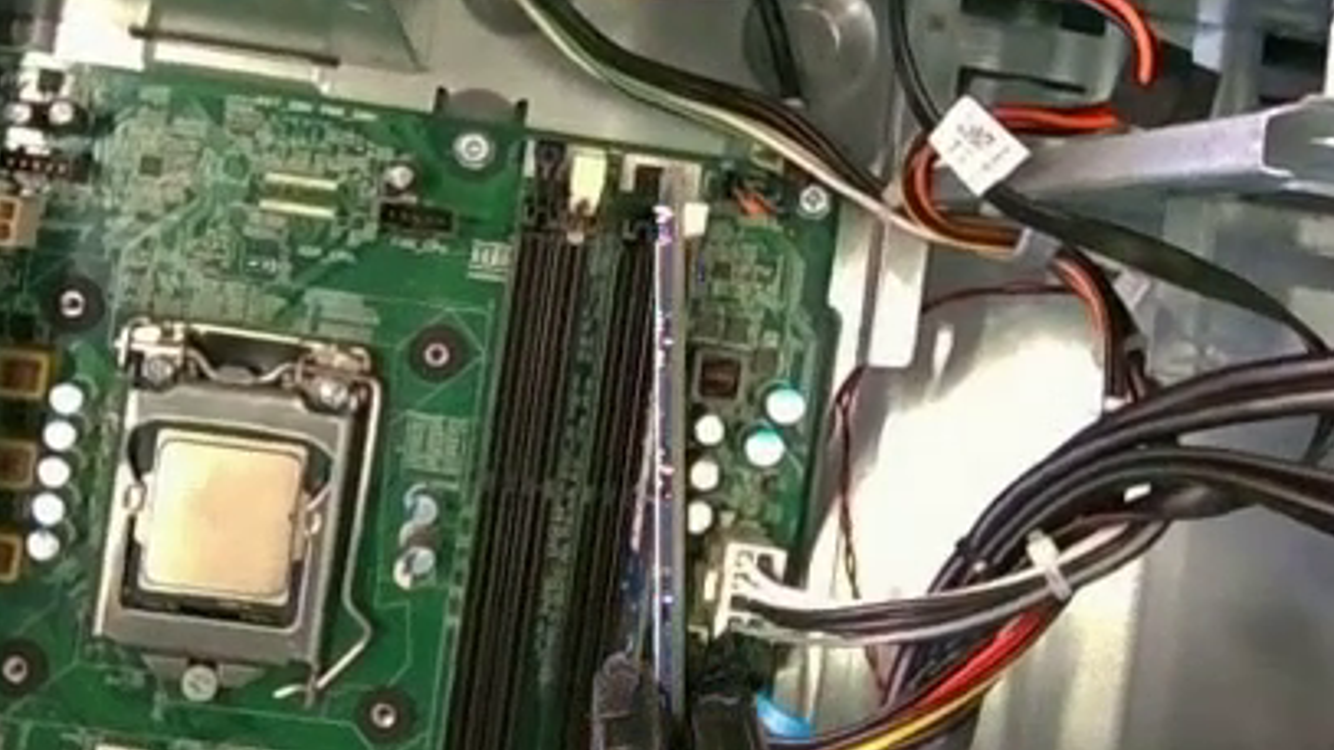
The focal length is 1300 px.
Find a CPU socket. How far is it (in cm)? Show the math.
Position in the image: (247, 453)
Edges: (226, 682), (257, 336)
Span in the image = sqrt((257 - 226)**2 + (682 - 336)**2) = 347 px
Physical span ~ 7.0 cm
Distance from the camera = focal length * physical span / span in the image = 1300 * 7.0 / 347 = 26.2 cm
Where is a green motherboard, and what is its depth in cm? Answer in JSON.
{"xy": [86, 391], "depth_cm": 26.2}
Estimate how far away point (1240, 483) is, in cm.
20.5
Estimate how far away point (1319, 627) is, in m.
0.30
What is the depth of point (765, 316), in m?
0.28
